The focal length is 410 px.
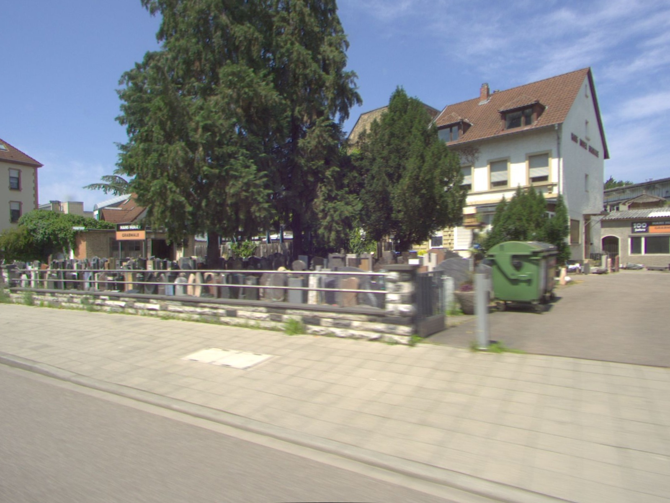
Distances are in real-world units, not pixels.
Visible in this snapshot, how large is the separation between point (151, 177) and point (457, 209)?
12761 millimetres

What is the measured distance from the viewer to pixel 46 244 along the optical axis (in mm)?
33407

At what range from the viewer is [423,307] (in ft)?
21.4

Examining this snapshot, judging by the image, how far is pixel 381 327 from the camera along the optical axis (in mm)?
6356

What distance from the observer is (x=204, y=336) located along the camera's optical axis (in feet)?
23.9

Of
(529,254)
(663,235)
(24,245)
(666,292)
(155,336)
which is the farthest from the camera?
(24,245)

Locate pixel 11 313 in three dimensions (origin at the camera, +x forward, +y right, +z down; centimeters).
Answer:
(1034, -833, 154)

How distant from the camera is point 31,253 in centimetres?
3171

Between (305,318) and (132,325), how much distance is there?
12.7 feet

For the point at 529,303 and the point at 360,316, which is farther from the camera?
the point at 529,303

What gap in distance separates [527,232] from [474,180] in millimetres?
11593

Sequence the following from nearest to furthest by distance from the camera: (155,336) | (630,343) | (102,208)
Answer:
(630,343) → (155,336) → (102,208)

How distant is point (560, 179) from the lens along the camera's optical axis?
925 inches

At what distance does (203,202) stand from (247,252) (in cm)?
1198

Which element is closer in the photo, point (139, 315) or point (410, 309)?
point (410, 309)

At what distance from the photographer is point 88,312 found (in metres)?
10.1

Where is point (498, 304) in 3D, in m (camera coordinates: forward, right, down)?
(8.82, 3.47, 1.07)

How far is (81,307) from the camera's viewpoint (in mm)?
10591

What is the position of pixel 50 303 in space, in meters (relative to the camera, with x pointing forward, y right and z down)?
(11.40, -8.05, 1.42)

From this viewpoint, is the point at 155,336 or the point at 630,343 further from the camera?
the point at 155,336

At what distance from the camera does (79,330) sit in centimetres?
797

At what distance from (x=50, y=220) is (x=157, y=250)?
34.0 feet

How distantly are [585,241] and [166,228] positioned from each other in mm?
25335
